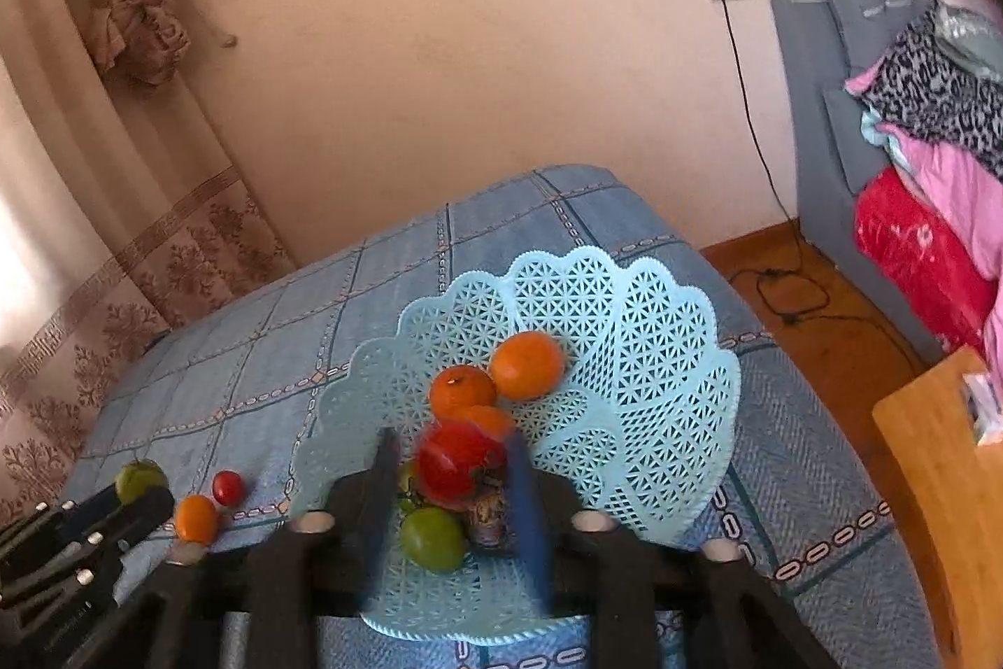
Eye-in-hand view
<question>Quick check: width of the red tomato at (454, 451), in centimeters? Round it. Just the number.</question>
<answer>2</answer>
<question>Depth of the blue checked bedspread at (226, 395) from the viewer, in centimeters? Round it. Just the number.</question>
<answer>41</answer>
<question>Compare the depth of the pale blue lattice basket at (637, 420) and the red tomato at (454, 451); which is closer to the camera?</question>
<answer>red tomato</answer>
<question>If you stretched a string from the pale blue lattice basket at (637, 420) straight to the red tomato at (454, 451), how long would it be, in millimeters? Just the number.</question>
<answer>113</answer>
